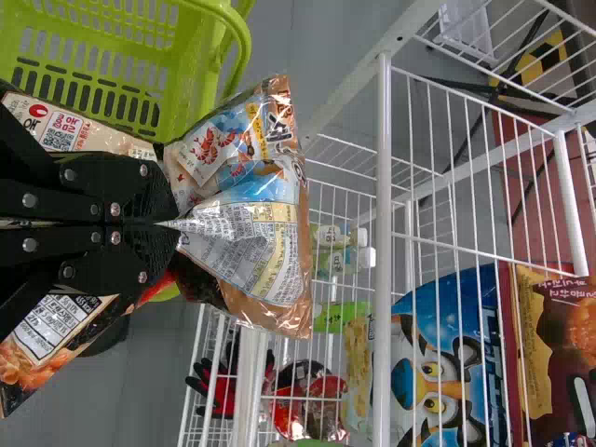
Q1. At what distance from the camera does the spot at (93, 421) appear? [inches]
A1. about 36.4 in

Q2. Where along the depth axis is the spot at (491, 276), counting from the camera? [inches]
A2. about 15.6 in

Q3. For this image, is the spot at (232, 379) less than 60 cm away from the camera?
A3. no

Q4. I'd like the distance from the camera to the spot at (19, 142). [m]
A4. about 0.095 m

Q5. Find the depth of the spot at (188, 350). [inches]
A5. about 41.3 in

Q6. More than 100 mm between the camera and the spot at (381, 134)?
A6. yes

